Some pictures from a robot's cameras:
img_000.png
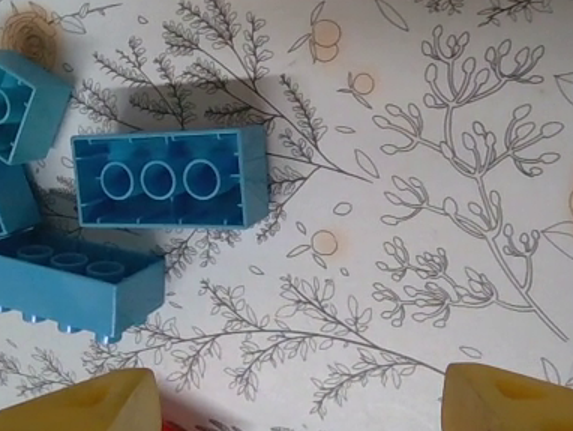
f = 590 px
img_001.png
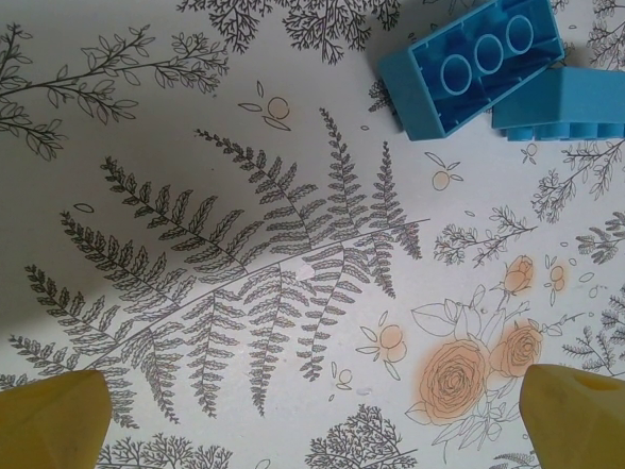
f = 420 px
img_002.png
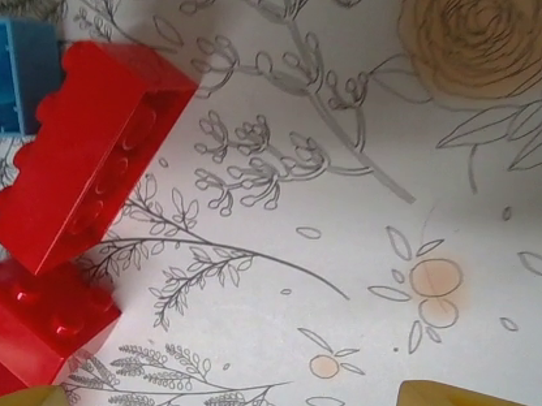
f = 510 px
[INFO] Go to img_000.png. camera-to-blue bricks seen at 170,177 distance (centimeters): 19.8
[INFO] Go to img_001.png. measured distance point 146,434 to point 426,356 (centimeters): 11.4
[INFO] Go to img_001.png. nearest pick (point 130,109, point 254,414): point 130,109
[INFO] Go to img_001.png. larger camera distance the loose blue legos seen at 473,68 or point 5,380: loose blue legos seen at 473,68
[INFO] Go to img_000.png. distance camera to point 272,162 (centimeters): 20.1
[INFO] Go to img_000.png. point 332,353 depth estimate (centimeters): 20.9
